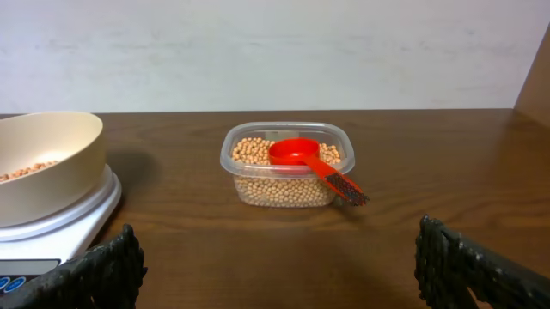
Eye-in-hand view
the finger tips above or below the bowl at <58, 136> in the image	Below
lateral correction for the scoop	Right
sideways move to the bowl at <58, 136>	Left by 28 cm
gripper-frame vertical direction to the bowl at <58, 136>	Down
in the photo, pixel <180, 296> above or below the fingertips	Below
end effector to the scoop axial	25 cm
